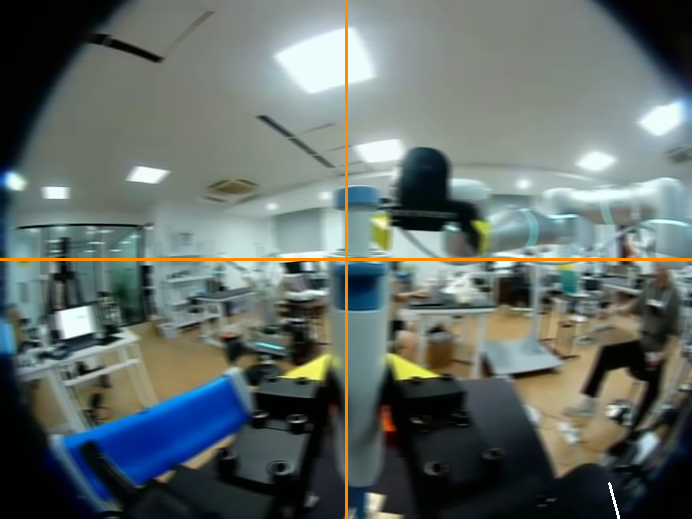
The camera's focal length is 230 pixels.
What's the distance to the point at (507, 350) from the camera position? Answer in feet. 6.6 ft.
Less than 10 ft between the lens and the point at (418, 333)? Yes.
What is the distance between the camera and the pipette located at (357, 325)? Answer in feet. 0.3 ft.
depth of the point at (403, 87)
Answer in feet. 4.9 ft.
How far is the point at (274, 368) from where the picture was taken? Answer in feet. 5.2 ft.
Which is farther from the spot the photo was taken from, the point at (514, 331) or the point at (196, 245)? The point at (196, 245).
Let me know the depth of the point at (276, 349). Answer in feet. 8.1 ft.
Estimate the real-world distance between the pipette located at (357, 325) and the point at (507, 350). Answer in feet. 8.7 ft.
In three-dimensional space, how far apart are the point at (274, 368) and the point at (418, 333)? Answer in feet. 3.9 ft.
